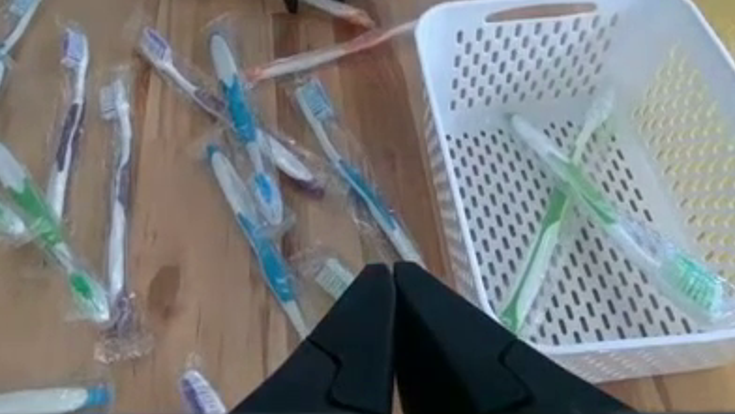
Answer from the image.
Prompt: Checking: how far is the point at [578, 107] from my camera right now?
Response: Roughly 38.1 centimeters.

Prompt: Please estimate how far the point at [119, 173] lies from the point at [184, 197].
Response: Roughly 4.7 centimeters.

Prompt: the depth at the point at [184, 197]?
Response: Roughly 35.7 centimeters.

